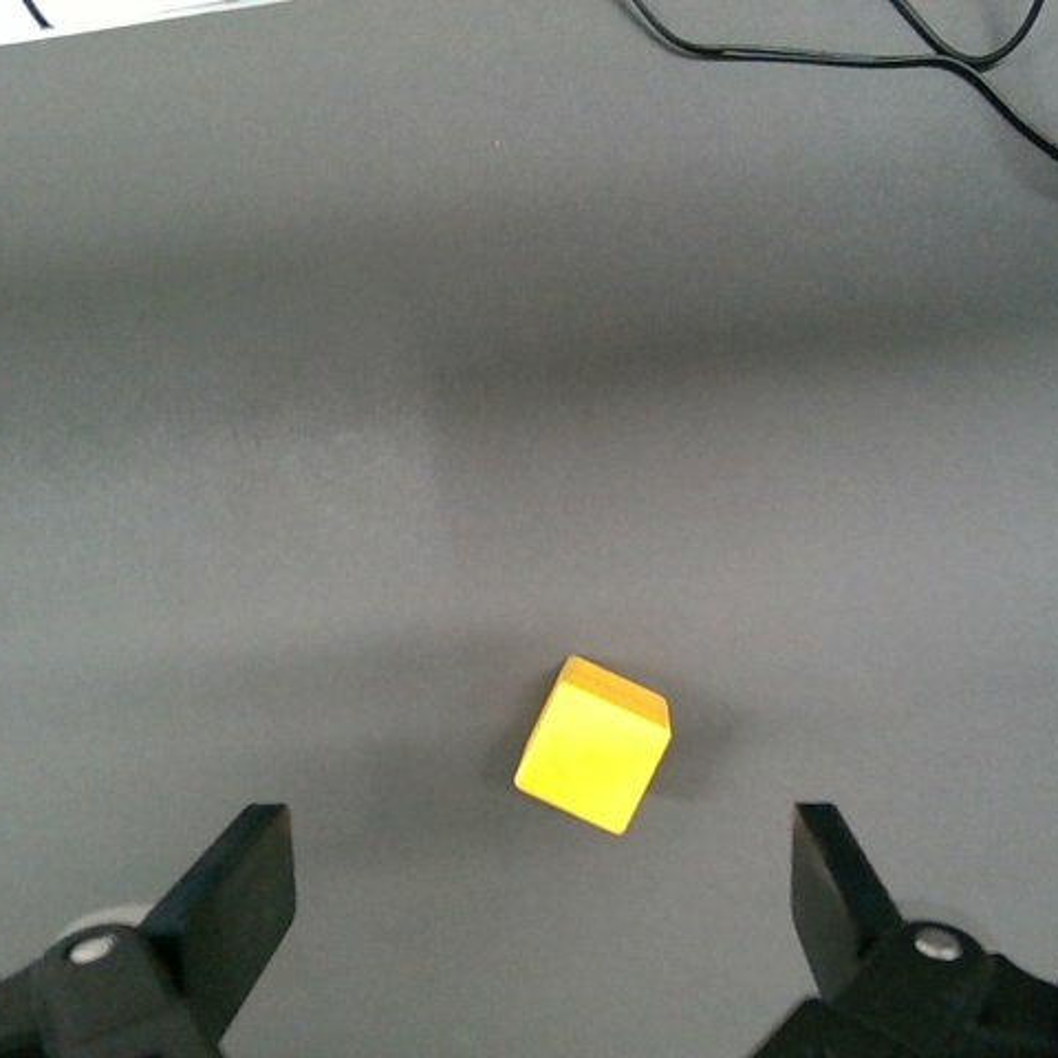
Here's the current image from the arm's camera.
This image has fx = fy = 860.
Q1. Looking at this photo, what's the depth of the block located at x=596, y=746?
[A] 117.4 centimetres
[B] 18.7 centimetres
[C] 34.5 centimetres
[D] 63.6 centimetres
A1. [C]

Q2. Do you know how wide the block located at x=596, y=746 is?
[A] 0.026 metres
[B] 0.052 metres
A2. [B]

